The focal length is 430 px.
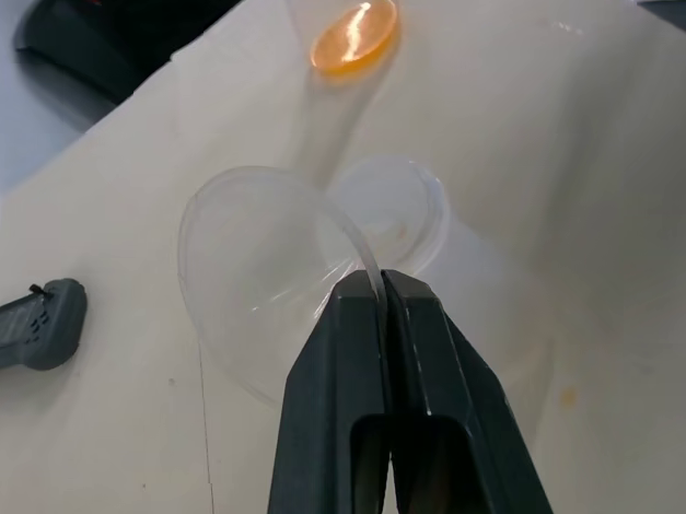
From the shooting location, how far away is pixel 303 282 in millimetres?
153

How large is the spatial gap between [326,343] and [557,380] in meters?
0.190

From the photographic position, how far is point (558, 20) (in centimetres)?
34.4

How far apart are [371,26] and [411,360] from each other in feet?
1.431

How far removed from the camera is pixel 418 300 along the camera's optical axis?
7.6cm

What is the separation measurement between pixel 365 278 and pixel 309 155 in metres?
0.323

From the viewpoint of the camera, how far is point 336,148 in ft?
1.264

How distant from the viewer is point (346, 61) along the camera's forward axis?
42.0 cm

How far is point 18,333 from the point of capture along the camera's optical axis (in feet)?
1.407

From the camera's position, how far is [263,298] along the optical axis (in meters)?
0.142

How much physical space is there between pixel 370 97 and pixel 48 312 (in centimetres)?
37.7

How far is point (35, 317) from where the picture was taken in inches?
16.64

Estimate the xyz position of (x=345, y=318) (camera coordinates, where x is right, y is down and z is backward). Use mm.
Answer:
(0, 10, -71)

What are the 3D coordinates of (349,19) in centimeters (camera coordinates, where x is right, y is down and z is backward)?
(0.7, -25.1, -45.3)

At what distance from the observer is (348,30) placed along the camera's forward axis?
1.457 feet

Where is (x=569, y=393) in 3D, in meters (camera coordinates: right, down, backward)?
(0.111, 0.067, -0.209)
